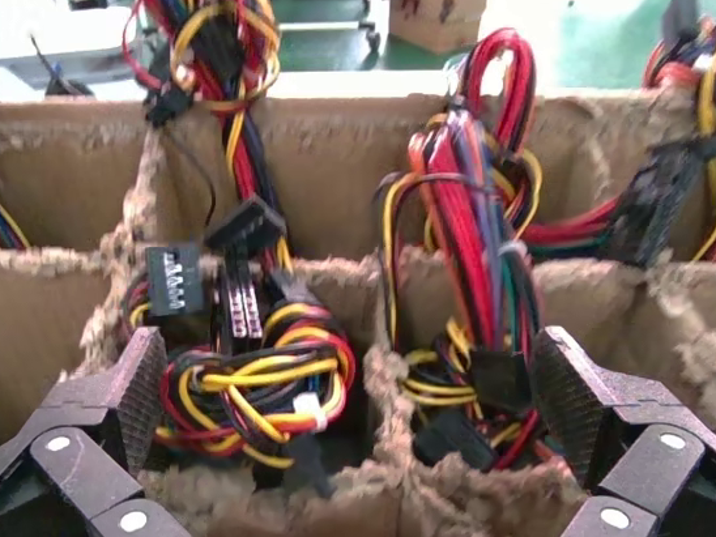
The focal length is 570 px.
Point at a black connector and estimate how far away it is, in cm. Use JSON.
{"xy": [175, 290], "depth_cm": 17.5}
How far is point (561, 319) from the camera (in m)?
0.203
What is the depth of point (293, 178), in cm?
26.3
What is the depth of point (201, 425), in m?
0.144
